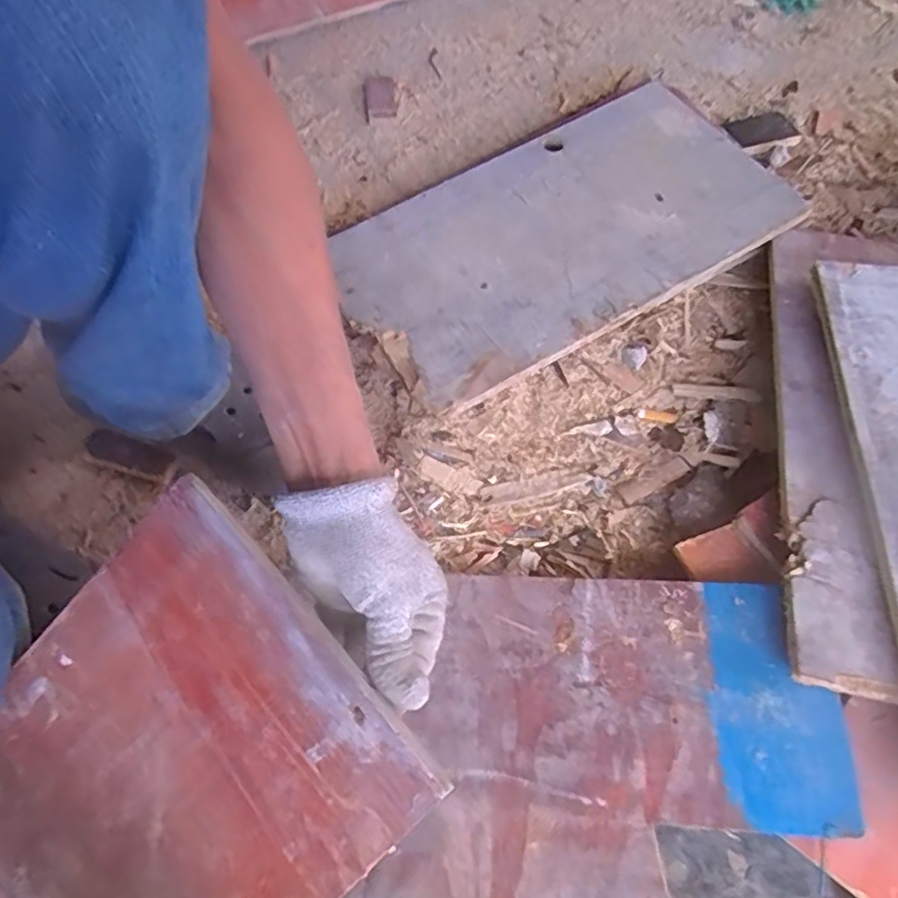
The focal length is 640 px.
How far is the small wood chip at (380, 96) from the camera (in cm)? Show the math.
Edge pixels: (380, 75), (380, 118)
True size ~ 5.0 cm
Apparent size = 118 - 75 = 43 px
Distance = focal length * true size / apparent size = 640 * 5.0 / 43 = 74.4 cm
